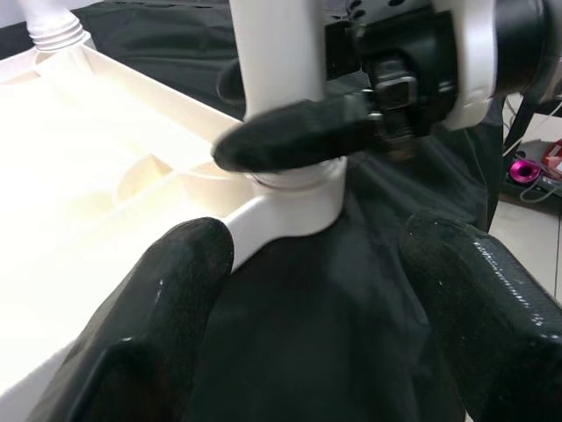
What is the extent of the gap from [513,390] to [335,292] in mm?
134

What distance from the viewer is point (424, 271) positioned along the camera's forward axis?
8.5 centimetres

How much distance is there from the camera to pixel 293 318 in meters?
0.185

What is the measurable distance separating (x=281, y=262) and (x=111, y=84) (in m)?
0.235

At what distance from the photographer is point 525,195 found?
3.146ft

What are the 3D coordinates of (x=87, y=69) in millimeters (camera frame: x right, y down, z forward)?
(-188, -133, 340)

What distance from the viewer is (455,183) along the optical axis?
0.762 feet

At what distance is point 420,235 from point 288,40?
91mm

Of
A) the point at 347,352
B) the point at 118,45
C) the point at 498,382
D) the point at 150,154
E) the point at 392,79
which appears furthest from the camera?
the point at 118,45

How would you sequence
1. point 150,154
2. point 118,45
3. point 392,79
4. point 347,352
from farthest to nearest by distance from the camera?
point 118,45, point 150,154, point 347,352, point 392,79

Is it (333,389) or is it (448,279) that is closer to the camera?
(448,279)

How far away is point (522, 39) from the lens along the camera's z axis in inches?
4.67

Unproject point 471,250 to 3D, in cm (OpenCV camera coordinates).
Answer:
(3.7, 0.8, 7.1)

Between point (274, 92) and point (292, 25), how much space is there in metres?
0.027

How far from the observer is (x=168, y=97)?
24.6 cm

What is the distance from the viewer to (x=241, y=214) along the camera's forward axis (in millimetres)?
173

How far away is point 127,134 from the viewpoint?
0.866 ft

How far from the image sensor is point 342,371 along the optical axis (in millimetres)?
167

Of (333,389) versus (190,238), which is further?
(333,389)

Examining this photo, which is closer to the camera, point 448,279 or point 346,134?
point 448,279

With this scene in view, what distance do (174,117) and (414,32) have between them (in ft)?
0.581

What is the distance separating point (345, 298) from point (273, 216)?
0.188 feet

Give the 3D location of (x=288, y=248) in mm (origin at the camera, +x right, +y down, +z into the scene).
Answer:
(2, 23, 212)
